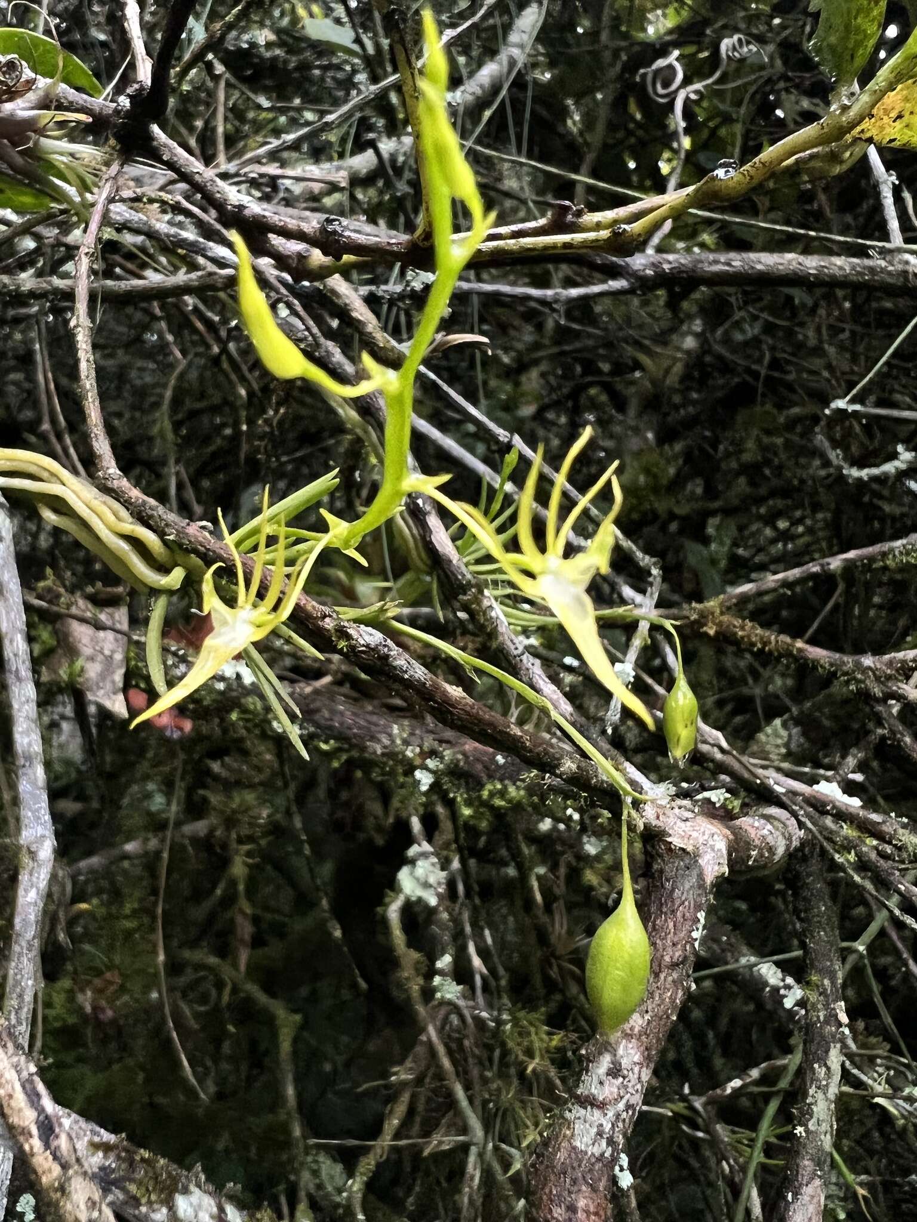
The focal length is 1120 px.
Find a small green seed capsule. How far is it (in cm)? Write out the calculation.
Location: (618, 960)
Opposite edges: (610, 1034), (625, 819)
Span in pixels = √((625 − 610)² + (1034 − 819)²) = 216 px
True span ≈ 3.5 cm
Distance from the camera = focal length × true span / span in pixels = 1120 × 3.5 / 216 = 18.1 cm
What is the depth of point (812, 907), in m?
0.24
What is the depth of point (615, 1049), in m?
0.19
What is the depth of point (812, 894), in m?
0.24
